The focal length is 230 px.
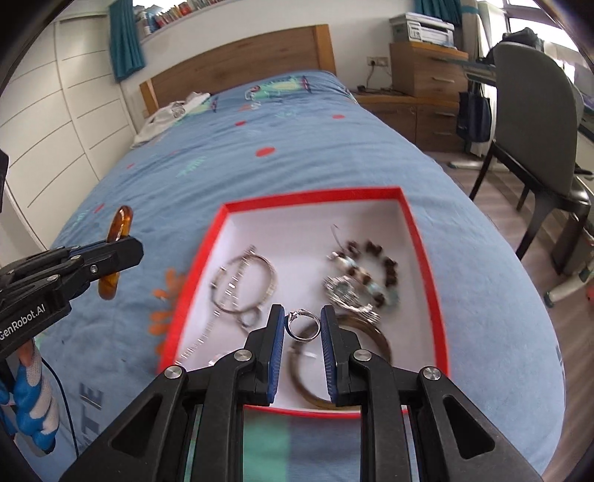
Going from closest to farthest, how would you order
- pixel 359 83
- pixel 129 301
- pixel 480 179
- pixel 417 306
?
pixel 417 306, pixel 129 301, pixel 480 179, pixel 359 83

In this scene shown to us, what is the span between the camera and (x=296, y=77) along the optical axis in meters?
1.062

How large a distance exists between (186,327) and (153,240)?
0.199m

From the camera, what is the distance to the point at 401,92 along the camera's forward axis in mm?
1246

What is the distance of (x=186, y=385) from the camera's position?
63 mm

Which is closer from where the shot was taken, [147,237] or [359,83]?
[147,237]

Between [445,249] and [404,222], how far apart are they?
0.055 metres

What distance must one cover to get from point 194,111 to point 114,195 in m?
0.925

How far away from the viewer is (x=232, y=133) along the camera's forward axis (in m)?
0.633

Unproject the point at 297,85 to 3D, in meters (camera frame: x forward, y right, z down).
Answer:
(1.030, -0.026, -0.939)

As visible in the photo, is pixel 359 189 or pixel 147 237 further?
pixel 147 237

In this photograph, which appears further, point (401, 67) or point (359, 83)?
point (359, 83)

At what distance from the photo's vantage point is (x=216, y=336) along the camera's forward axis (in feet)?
0.625

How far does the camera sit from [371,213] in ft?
0.792

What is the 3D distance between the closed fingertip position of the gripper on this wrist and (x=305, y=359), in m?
0.058

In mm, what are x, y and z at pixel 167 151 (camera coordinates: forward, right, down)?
(673, -492, -369)

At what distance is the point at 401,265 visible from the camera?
0.199 meters

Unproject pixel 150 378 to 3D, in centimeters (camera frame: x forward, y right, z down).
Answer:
(16.2, -15.0, 12.4)

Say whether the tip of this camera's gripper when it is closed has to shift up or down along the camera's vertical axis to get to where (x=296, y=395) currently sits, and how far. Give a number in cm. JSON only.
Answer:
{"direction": "down", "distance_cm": 7.0}

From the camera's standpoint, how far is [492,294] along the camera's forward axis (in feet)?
0.519

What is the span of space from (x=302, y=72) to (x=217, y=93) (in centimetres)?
64.3

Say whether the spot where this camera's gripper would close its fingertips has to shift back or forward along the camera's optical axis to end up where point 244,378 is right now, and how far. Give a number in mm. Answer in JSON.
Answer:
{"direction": "back", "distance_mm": 59}

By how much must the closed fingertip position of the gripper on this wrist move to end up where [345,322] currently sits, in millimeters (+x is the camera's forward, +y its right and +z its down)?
(47, 33, 19)

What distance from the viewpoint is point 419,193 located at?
0.273m

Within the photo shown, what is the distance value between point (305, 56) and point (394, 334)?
1790 mm

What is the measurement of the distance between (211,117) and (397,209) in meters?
1.127

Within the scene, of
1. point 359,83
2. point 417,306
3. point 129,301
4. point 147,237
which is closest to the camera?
point 417,306
